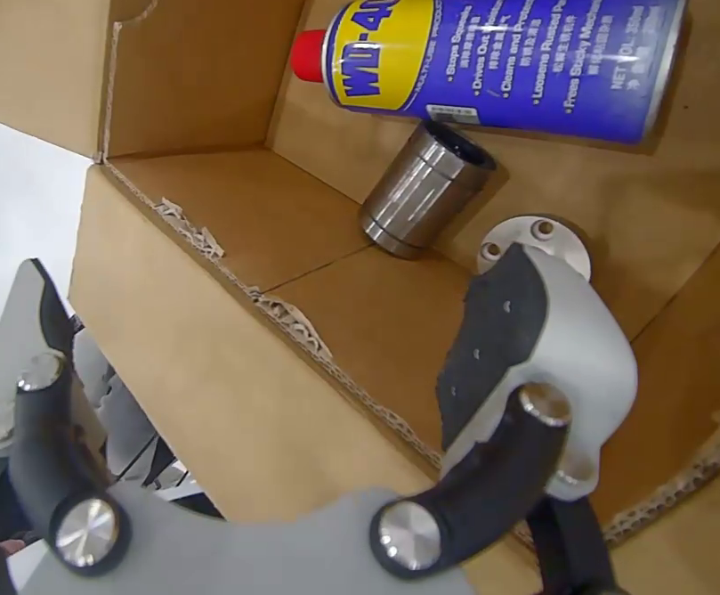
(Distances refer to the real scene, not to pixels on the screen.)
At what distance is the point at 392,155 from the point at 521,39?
0.124 m

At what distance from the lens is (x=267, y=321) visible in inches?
7.37

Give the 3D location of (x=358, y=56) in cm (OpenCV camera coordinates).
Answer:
(-0.1, -12.8, 22.1)

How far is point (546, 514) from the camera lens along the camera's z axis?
8.8 cm

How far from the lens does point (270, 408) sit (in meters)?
0.194

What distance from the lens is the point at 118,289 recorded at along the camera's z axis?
0.786 ft

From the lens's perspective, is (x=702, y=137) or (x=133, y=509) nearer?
(x=133, y=509)

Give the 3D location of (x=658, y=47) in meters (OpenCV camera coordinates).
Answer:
(0.110, -0.091, 0.164)

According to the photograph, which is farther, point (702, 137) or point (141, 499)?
point (702, 137)

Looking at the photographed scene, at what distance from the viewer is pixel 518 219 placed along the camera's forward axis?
0.254 meters

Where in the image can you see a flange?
(533, 240)

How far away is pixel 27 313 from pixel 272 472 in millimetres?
146

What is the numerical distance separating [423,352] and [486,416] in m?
0.126

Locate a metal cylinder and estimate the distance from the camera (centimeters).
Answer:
(425, 188), 25.1 centimeters

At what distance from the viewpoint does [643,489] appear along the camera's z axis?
13.9 centimetres

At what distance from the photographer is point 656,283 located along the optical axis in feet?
0.827

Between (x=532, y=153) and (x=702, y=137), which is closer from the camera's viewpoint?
(x=702, y=137)

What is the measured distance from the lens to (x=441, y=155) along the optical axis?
24.2 centimetres

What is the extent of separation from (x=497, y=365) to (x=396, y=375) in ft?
0.342
